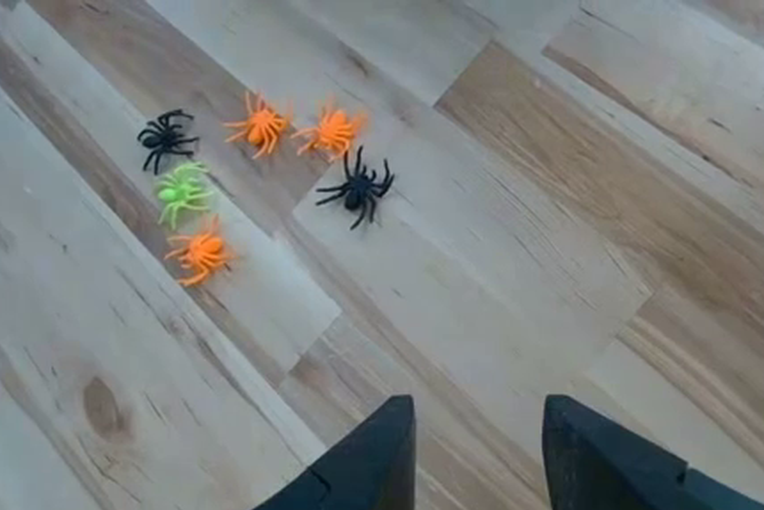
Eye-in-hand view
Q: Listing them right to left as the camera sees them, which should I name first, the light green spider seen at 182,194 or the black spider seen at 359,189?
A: the black spider
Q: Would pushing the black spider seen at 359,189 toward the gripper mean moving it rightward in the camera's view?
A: yes
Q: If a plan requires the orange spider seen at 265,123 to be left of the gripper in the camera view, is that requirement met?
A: yes
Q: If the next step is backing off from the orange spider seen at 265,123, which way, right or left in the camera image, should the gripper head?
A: right
